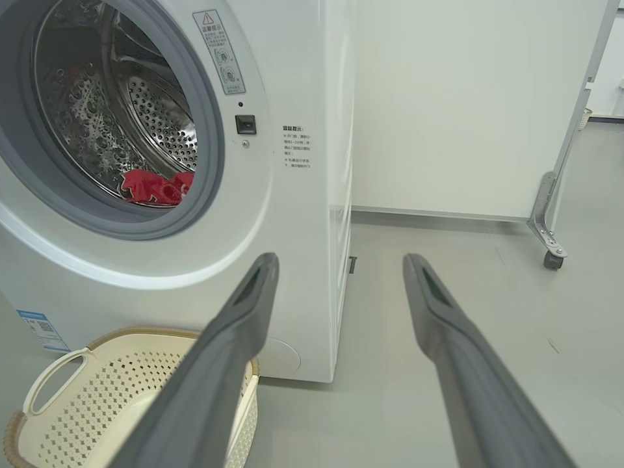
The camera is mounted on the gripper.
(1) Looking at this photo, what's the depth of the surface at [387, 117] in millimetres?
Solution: approx. 861 millimetres
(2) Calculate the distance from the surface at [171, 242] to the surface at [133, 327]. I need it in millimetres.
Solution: approx. 173 millimetres
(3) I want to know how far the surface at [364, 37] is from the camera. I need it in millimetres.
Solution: approx. 764 millimetres
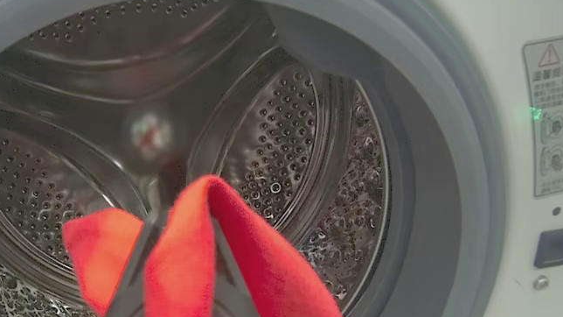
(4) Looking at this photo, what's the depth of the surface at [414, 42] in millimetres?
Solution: approx. 181 millimetres
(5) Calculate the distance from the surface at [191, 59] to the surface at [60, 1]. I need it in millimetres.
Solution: approx. 299 millimetres
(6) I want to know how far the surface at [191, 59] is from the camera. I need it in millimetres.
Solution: approx. 429 millimetres
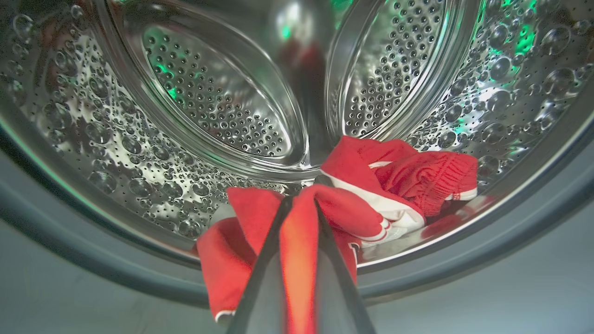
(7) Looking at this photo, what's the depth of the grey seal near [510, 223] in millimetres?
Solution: approx. 127 millimetres
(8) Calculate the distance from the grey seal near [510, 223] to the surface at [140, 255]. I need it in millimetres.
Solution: approx. 219 millimetres
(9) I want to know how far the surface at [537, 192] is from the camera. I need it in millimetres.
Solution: approx. 121 millimetres
